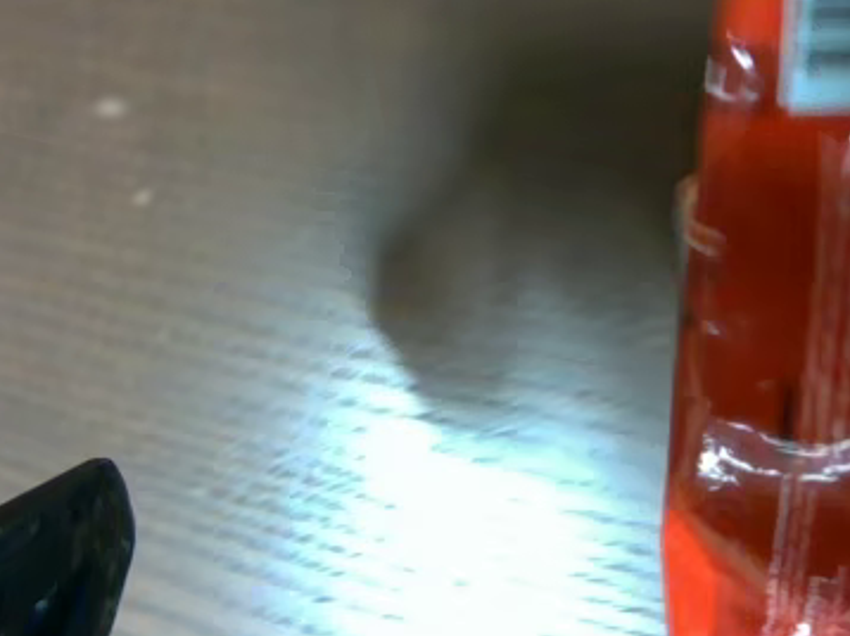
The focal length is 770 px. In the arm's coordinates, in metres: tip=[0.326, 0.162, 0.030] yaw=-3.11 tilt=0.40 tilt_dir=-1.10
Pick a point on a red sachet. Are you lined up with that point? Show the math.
Red sachet: at (815, 323)
Spot straight below the gripper: (553, 432)
Gap right in the picture ≈ 0.034 m
Gap up in the picture ≈ 0.028 m
Picture right, in the arm's axes = (cos(yaw), sin(yaw)) = (cos(-3.11), sin(-3.11)) = (-1.000, -0.032)
Picture up, in the arm's axes = (-sin(yaw), cos(yaw)) = (0.032, -1.000)
Move = gap right · picture right + gap up · picture up = 0.034 · (-1.000, -0.032) + 0.028 · (0.032, -1.000) = (-0.033, -0.029) m
Target = tip + move = (0.326, 0.162) + (-0.033, -0.029) = (0.293, 0.133) m
Distance to move = √((-0.033)² + (-0.029)²) = 0.044 m
Lined up (within 0.02 m)? 0.044 ≥ 0.02, so no
